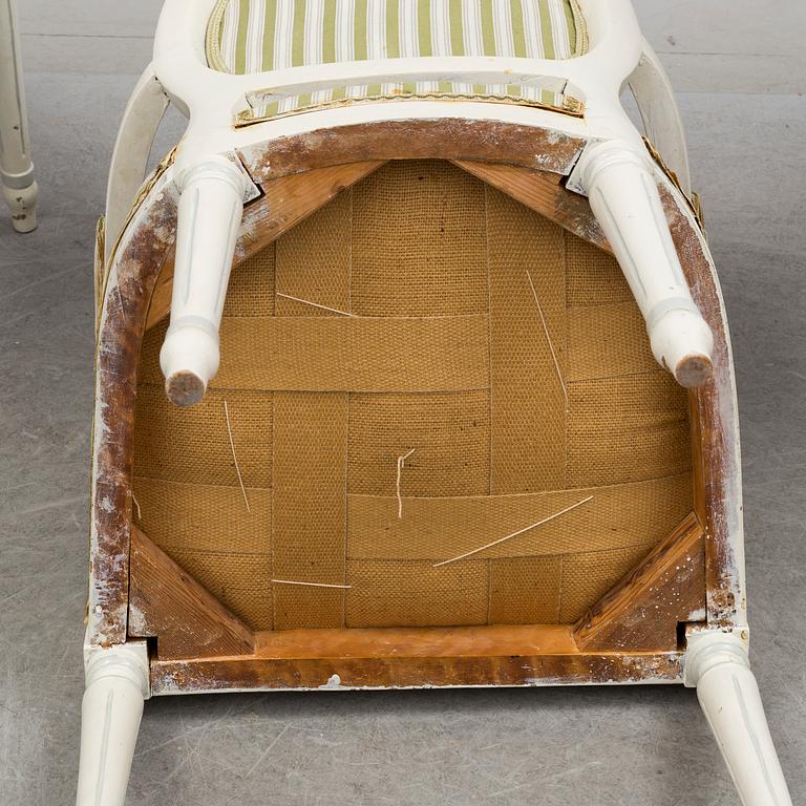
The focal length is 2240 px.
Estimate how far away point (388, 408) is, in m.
1.967
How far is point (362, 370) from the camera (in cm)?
195.0
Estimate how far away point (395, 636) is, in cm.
203.8
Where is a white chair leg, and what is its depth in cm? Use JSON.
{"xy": [202, 276], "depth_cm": 169.8}
